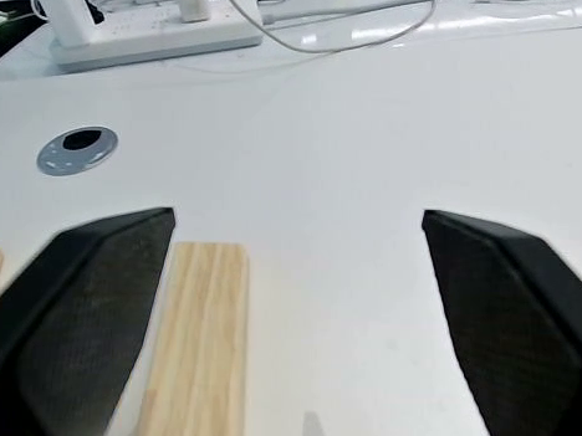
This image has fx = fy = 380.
1. depth of the spot at (277, 322)
A: 18 centimeters
B: 37 centimeters
C: 151 centimeters
D: 74 centimeters
A
2. How far does the spot at (369, 334) lie from the point of view of this shot?
A: 10 centimeters
B: 6 centimeters
C: 17 centimeters
C
3. How far is the spot at (474, 144) from me, looking through this camera?
A: 26 centimeters
B: 39 centimeters
C: 17 centimeters
D: 58 centimeters
A
4. Tell me how far into the scene the spot at (256, 65) sits, measured from the camera.
A: 18 centimeters
B: 37 centimeters
C: 9 centimeters
D: 74 centimeters
B
5. How far off is the spot at (236, 380) from whoever took this picture?
A: 15 centimeters
B: 8 centimeters
A
6. As seen in the photo, which lies farther from the camera: the spot at (124, 106) or the spot at (328, 265)?
A: the spot at (124, 106)
B: the spot at (328, 265)
A
